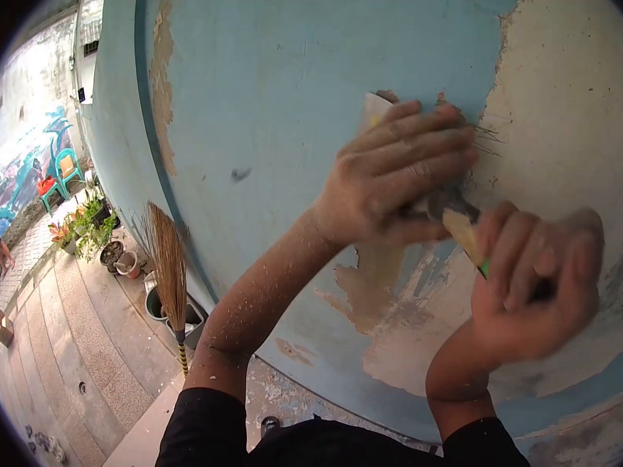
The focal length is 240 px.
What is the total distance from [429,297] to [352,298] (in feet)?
0.461

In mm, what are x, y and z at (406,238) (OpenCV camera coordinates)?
(76, 4, 182)

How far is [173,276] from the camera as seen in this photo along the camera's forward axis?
79.9 centimetres

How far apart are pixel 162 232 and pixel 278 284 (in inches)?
28.61

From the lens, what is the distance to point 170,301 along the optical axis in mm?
864

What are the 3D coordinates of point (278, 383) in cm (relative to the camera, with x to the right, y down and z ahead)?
(-22.7, 95.5, 130.6)

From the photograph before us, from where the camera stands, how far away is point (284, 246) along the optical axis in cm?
24.7

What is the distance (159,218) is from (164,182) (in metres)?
0.223

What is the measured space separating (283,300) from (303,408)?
1.374 meters

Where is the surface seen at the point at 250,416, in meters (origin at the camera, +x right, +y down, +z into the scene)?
(-0.408, 1.136, 1.143)

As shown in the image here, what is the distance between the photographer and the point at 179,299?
0.866 meters

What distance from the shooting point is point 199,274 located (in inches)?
34.74

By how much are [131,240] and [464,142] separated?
2.965 m

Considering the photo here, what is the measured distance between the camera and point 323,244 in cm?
22.7

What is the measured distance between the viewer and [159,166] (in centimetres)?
54.5

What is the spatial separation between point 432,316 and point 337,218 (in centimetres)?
23.5

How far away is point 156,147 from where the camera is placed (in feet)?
1.675

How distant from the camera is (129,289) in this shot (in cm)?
162.9
